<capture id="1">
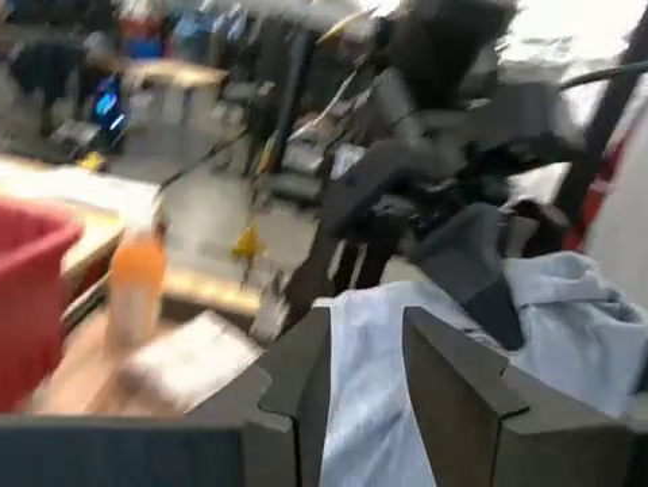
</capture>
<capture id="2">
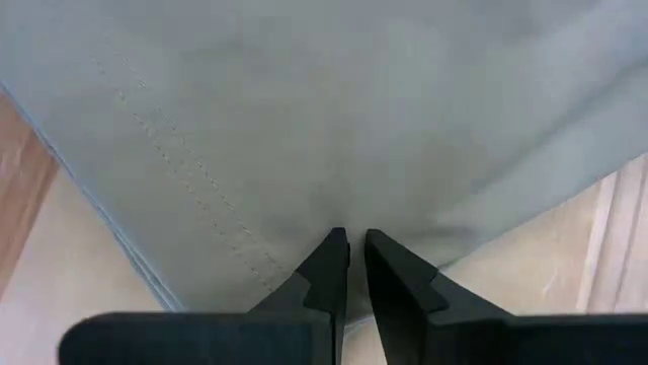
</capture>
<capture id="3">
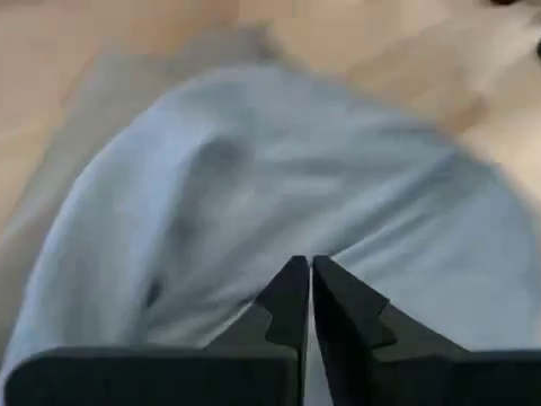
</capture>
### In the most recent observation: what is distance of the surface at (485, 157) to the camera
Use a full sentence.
The surface at (485, 157) lies at roughly 0.29 metres from the camera.

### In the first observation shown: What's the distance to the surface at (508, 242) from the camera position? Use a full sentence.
The distance from the camera to the surface at (508, 242) comes out to 0.26 metres.

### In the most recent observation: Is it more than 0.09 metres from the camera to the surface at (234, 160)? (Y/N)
Y

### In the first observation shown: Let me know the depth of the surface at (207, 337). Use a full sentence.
Seen from the camera, the surface at (207, 337) lies at a depth of 0.74 metres.

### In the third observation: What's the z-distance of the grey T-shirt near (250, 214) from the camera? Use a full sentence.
The distance from the camera to the grey T-shirt near (250, 214) is 0.20 metres.

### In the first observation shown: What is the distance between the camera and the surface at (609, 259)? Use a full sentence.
The range from the camera to the surface at (609, 259) is 2.14 metres.

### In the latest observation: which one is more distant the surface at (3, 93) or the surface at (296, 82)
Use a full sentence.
Out of the surface at (3, 93) and the surface at (296, 82), the one further from the camera is the surface at (296, 82).

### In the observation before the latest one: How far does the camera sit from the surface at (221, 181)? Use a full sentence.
The z-distance from the camera to the surface at (221, 181) is 0.11 metres.

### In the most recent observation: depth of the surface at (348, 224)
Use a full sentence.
From where the picture was taken, the surface at (348, 224) is about 0.21 metres away.

